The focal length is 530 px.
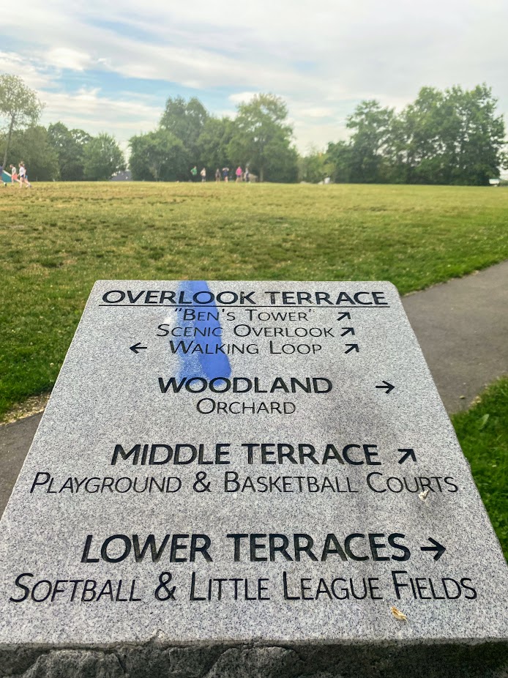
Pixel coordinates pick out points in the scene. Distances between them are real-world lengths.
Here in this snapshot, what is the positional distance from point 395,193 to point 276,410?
31730 millimetres

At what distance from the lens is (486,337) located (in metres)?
8.02

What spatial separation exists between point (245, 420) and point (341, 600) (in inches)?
50.7

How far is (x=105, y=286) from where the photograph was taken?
4.59 metres

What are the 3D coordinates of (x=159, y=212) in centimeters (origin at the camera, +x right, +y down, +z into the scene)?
(-358, -481, 2003)

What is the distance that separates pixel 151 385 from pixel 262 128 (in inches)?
2576

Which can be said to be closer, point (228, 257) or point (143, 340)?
point (143, 340)

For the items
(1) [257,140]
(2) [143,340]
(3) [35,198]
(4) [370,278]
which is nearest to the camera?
(2) [143,340]

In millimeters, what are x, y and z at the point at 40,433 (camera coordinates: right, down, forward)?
(-1443, 641, 3557)

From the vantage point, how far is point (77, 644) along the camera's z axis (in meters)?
2.68

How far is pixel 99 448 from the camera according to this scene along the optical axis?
348cm

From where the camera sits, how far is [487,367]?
702cm

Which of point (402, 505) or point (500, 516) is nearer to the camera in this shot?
point (402, 505)

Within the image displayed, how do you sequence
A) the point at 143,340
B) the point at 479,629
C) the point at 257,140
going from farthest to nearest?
the point at 257,140 > the point at 143,340 > the point at 479,629

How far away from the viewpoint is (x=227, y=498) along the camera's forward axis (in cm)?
326

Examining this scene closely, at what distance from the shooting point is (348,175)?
208 feet

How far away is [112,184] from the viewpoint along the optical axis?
34344mm

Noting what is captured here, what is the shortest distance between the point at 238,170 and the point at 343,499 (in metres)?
51.2

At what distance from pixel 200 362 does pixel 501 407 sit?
3796mm

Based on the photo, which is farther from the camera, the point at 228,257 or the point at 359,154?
the point at 359,154

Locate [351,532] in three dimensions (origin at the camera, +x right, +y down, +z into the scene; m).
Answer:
(0.58, 1.14, 3.11)

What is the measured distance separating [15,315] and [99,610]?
22.1ft

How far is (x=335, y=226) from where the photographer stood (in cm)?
1759
